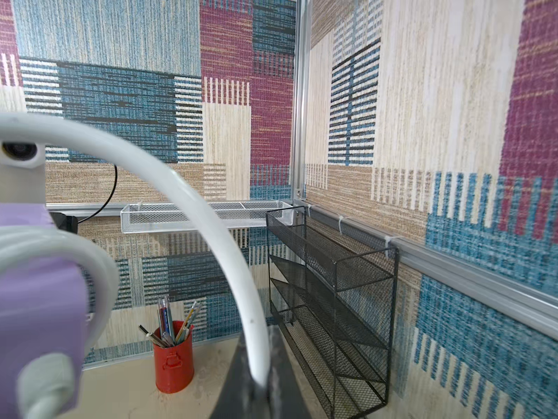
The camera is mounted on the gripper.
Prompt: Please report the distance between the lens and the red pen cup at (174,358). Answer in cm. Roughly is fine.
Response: Roughly 53cm.

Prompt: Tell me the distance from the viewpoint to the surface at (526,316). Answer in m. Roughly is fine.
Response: The camera is 0.27m from the surface at (526,316).

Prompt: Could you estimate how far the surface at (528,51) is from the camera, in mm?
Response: About 270mm.

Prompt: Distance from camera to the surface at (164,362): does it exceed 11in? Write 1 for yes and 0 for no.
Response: 1

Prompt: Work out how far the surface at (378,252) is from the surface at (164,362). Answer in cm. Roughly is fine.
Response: I get 52cm.

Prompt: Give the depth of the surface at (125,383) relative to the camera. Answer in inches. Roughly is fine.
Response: 22in.

